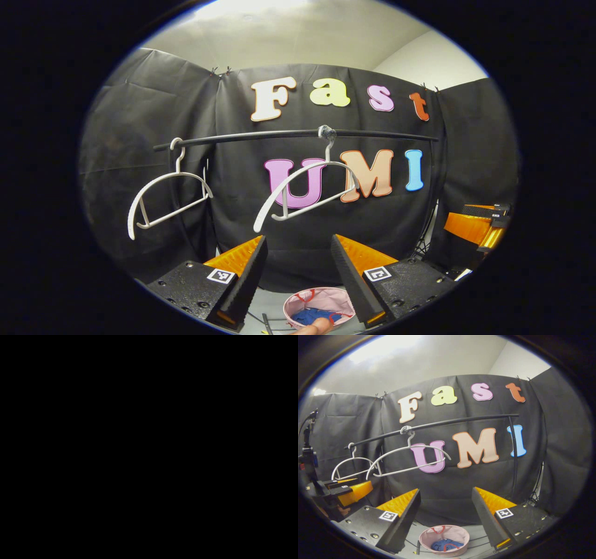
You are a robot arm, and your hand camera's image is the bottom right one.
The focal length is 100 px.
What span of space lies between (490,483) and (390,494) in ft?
3.331

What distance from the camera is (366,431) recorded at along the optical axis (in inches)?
27.68

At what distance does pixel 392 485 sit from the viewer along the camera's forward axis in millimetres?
863

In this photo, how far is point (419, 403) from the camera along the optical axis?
849 millimetres

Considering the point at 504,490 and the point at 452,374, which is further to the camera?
the point at 452,374

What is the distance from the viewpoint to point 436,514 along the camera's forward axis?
31.99 inches

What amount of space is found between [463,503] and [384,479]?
2.720ft

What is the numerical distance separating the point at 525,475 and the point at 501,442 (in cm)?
48.0

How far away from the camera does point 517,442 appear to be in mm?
711

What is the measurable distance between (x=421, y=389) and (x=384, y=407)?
0.484 metres

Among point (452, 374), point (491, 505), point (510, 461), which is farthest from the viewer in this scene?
point (452, 374)

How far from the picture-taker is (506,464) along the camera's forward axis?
72.2cm

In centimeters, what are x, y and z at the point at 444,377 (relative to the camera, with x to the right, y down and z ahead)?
(-2.0, -85.1, 82.6)

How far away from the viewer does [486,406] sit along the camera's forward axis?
76.2 cm

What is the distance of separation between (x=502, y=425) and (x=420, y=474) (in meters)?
0.850

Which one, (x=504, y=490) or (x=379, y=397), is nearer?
(x=504, y=490)

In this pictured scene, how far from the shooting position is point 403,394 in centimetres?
88.1

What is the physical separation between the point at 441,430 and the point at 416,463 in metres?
0.395

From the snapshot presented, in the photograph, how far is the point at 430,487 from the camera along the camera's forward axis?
2.666 ft

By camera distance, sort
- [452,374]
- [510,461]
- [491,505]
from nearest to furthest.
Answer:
[491,505] → [510,461] → [452,374]

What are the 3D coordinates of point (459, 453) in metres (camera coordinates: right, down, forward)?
(0.100, 0.057, 0.781)

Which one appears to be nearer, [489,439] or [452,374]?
[489,439]

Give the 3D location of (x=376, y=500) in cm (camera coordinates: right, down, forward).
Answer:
(-72.3, 62.3, 67.9)
